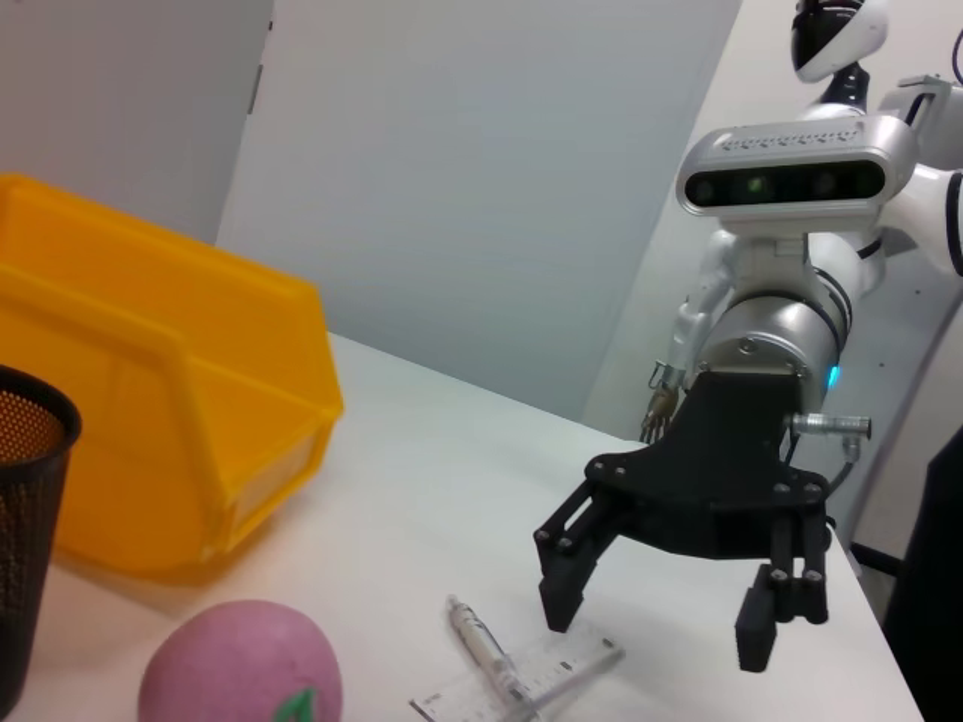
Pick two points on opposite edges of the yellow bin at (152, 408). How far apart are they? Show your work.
Actual span ≈ 17.7 cm
Edges: (71, 559), (191, 239)
Apparent span = √((191 - 71)² + (559 - 239)²) = 342 px
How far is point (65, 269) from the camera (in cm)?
50.5
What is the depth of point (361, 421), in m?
0.656
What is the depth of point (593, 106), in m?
0.841
